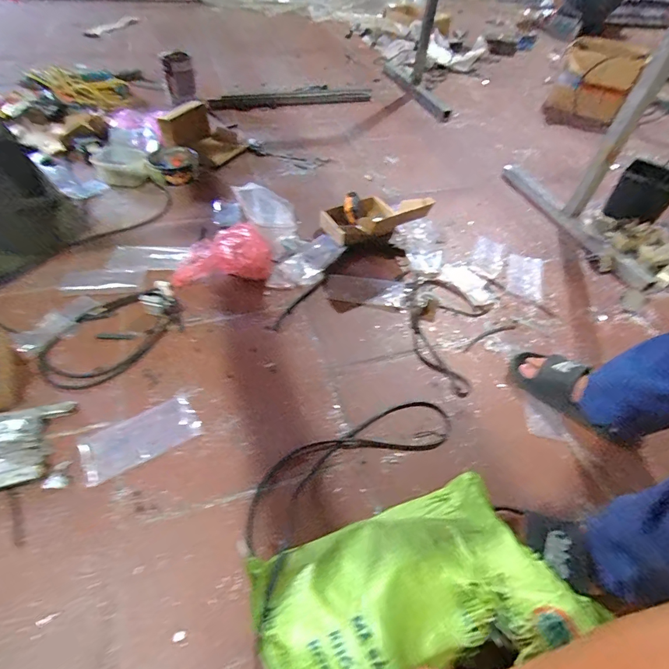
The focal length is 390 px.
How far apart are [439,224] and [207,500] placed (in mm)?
946

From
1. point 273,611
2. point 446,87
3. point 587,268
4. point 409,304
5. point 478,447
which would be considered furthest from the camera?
point 446,87

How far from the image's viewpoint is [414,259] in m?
1.077

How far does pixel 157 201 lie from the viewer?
3.823 feet

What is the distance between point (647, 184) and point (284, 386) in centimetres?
121.8

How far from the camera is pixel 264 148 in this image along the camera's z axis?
1.431 m

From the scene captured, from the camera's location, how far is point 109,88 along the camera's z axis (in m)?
1.538

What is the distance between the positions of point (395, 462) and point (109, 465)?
1.603 feet

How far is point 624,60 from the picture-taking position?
166.2 cm

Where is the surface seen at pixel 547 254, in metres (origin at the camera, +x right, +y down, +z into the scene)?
(0.613, -0.231, 1.135)

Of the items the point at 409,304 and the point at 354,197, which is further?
the point at 354,197

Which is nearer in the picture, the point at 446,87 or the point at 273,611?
the point at 273,611

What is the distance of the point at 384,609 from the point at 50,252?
1052 millimetres

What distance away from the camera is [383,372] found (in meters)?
0.837

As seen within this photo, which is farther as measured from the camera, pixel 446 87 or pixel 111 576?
pixel 446 87

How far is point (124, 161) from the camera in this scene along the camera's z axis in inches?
47.20

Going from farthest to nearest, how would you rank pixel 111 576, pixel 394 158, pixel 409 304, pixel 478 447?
pixel 394 158, pixel 409 304, pixel 478 447, pixel 111 576

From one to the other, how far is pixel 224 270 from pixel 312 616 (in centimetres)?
73.2

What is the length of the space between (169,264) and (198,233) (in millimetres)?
164

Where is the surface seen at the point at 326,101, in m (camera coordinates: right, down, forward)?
(-0.035, -1.029, 1.740)

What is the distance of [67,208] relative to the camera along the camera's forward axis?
3.447ft

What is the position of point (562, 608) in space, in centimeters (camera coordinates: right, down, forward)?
(27.5, 33.0, 47.5)

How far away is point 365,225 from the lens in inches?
38.37
